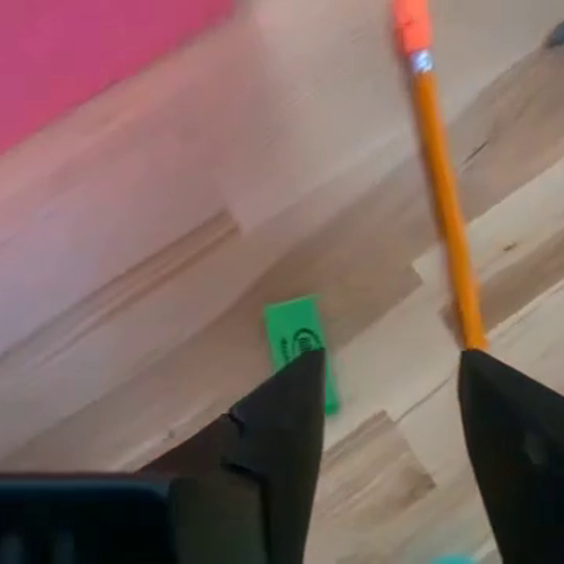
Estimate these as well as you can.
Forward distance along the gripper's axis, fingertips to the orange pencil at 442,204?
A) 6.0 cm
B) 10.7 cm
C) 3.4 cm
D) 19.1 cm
B
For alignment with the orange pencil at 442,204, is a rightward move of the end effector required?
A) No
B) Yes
B
